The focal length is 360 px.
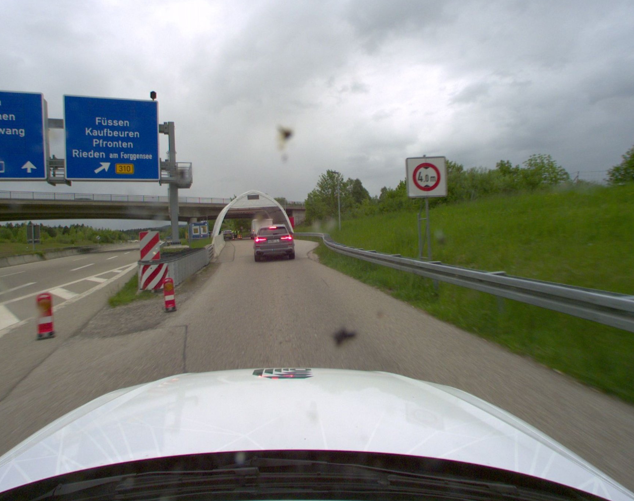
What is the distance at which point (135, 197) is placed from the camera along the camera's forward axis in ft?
176

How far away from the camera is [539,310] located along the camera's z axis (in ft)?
17.2

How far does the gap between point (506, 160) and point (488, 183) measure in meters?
19.6

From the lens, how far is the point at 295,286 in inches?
382

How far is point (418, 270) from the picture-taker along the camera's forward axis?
7768 millimetres

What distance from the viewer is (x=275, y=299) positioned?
8004 mm

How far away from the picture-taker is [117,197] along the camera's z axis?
51.6 metres

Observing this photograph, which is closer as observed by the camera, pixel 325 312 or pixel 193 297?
pixel 325 312

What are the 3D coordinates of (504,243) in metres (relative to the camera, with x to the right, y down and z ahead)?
(4.71, -0.21, 9.74)

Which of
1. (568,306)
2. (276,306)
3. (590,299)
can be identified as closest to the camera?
(590,299)

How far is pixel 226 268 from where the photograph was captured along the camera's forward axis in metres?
15.4

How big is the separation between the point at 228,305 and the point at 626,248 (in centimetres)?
745

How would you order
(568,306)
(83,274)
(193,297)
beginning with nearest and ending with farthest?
1. (568,306)
2. (193,297)
3. (83,274)

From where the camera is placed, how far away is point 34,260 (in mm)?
34012

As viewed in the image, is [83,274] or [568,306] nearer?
[568,306]

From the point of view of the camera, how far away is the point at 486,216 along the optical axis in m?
14.7

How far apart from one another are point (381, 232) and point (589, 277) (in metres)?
14.3

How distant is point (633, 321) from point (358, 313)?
356cm

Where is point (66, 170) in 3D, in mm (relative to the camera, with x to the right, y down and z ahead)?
(-14807, -4645, 19414)

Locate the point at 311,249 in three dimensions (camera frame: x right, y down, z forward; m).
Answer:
(-0.48, -0.08, 23.30)

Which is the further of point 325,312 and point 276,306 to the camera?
point 276,306

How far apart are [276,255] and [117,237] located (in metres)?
8.34

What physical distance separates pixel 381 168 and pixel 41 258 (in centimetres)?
4132
